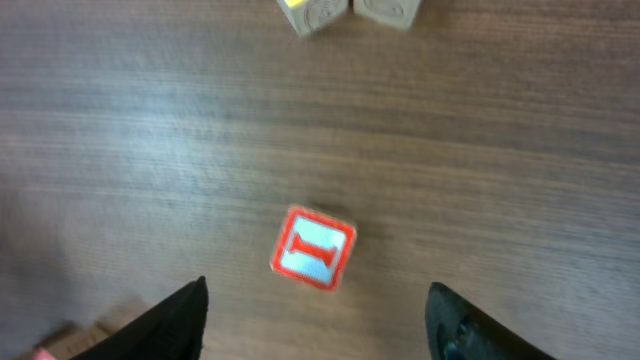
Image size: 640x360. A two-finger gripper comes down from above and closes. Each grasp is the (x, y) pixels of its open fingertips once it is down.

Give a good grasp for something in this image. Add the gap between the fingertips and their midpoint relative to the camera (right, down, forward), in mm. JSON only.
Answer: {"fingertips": [[268, 223], [369, 260]], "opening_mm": 52, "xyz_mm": [1, 31, 159]}

